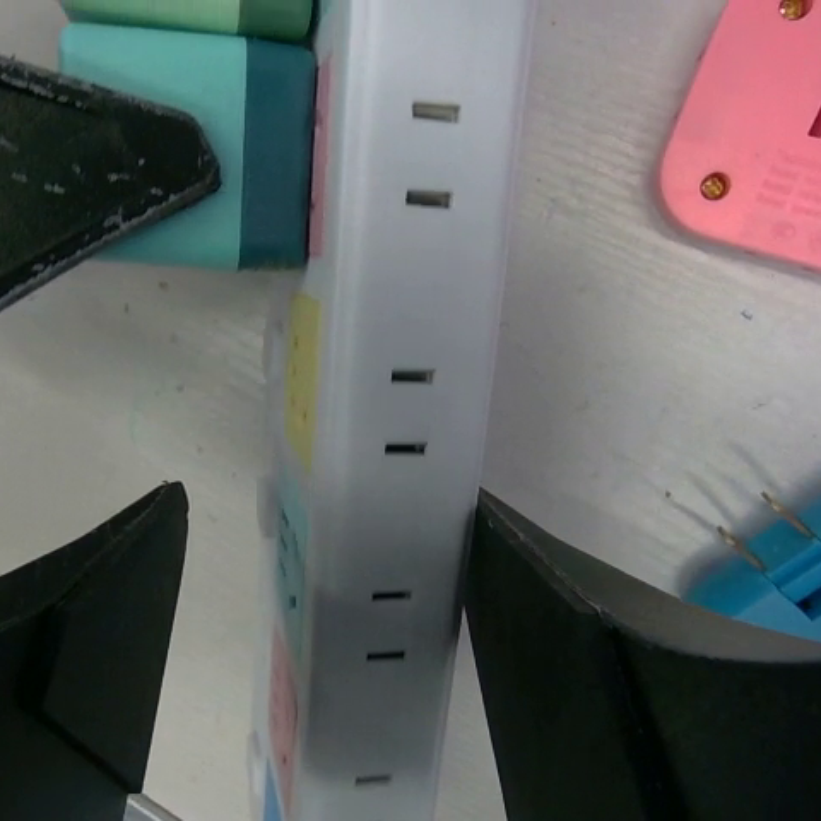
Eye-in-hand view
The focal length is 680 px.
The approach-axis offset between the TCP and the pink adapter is 5.1 centimeters.
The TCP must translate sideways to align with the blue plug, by 11.2 centimeters right.
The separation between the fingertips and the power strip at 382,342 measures 5.1 centimeters.
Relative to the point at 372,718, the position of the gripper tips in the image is higher.
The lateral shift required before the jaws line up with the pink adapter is 9.3 centimeters right.
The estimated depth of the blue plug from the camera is 15.7 centimeters.
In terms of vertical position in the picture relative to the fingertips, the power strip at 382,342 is further up.
